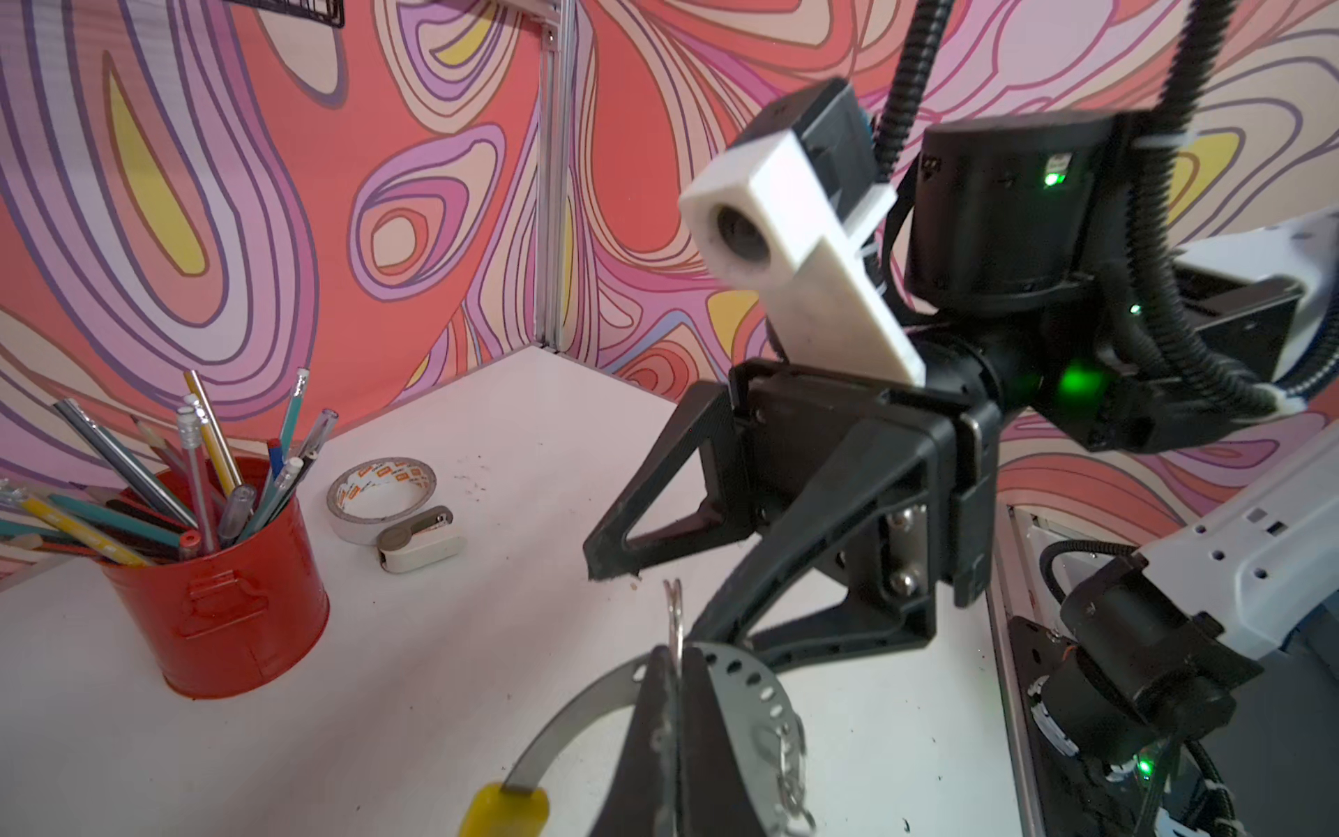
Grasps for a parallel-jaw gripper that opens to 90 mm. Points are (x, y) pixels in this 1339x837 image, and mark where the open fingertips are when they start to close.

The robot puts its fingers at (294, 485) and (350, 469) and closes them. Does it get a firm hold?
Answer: No

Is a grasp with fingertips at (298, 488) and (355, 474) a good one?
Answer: No

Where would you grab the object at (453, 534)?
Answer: [[306, 501], [373, 513]]

